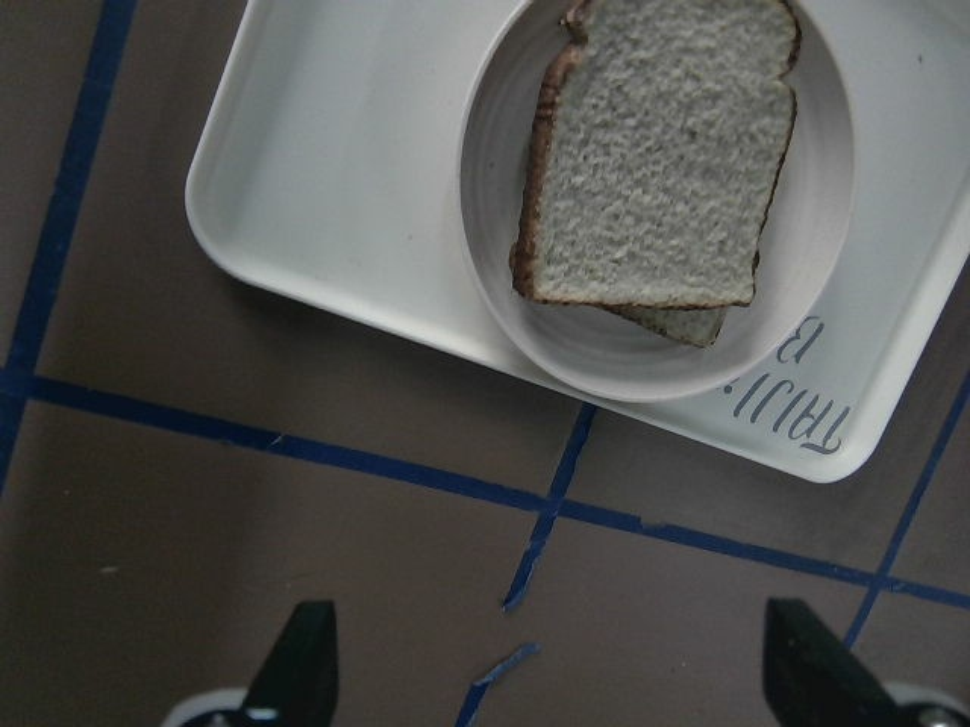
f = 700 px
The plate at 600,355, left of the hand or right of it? right
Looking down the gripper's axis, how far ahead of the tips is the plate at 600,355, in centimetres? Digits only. 18.5
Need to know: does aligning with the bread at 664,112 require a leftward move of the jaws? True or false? False
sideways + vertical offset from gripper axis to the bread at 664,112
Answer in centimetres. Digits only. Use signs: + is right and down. [5.5, -14.2]
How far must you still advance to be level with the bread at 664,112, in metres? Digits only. 0.130
